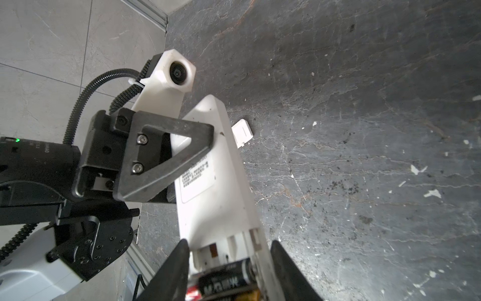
With a reach of 4 inches from the fingertips, would the gripper be unable to touch the small white cover located at (242, 132) without moving the arm? (yes/no)
yes
The remote control stays put; to reach it, must the small white cover located at (242, 132) move farther from the camera or closer to it?
closer
what's the camera-frame offset from the battery located at (224, 278) to the remote control located at (216, 198) (left/right, up/down, forward/back)? [inches]
left by 0.2 inches, then up by 1.3 inches, then forward by 0.5 inches
